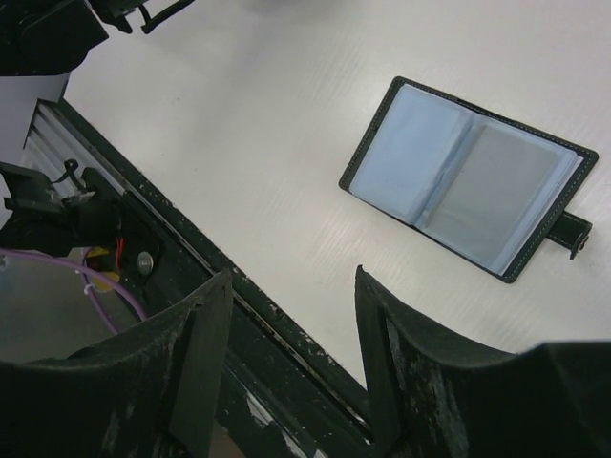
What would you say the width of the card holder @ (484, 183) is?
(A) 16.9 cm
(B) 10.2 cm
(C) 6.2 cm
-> B
